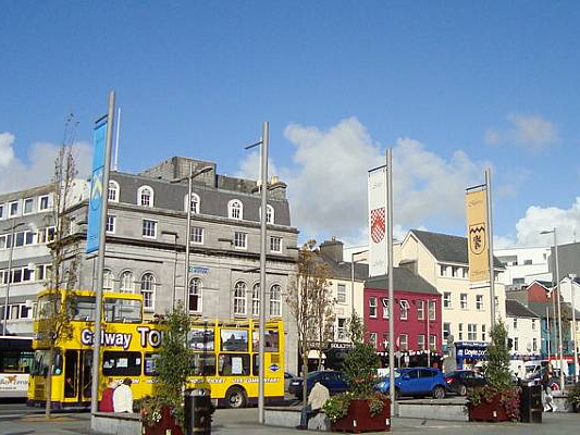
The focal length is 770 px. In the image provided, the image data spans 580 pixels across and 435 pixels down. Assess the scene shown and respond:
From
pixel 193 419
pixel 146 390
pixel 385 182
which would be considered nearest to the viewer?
pixel 193 419

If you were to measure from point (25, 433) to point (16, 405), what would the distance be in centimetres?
1926

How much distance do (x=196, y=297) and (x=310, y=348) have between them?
9.44 metres

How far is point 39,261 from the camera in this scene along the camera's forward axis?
64.0 metres

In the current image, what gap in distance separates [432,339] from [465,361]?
12.2ft

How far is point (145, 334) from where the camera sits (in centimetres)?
3128

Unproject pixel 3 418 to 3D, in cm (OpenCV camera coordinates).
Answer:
(-993, 697, 2669)

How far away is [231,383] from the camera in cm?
3289

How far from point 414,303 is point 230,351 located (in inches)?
1630

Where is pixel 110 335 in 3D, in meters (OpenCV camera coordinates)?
(-7.09, 4.66, 30.39)

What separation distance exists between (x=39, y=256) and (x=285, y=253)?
67.5 feet

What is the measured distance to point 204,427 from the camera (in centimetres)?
1682

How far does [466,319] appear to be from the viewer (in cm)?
7624

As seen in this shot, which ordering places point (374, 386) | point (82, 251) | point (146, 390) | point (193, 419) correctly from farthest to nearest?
point (82, 251), point (146, 390), point (374, 386), point (193, 419)

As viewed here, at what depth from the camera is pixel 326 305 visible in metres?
58.4

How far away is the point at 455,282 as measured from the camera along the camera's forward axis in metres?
76.8

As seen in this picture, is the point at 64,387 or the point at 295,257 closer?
the point at 64,387

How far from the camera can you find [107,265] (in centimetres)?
5358

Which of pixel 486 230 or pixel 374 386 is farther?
pixel 486 230

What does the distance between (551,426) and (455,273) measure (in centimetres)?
5646

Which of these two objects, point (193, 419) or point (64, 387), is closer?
point (193, 419)

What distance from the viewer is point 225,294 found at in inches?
2334

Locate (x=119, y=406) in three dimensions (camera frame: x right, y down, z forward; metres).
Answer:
(-4.89, 5.41, 22.03)
